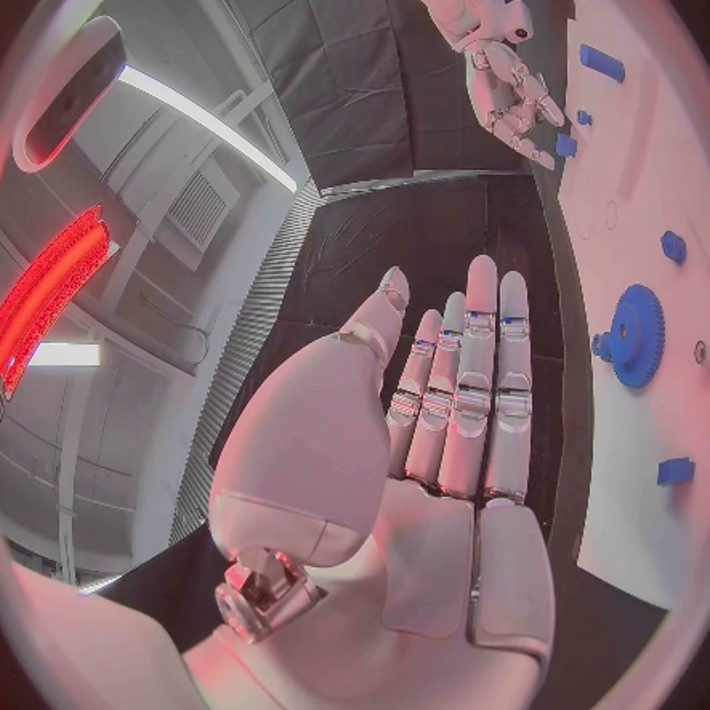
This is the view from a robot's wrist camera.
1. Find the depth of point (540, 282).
It's 55.6 centimeters away.
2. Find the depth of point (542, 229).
It's 59.9 centimeters away.
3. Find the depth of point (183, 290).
It's 152.6 centimeters away.
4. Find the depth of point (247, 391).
It's 110.7 centimeters away.
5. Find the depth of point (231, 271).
It's 170.8 centimeters away.
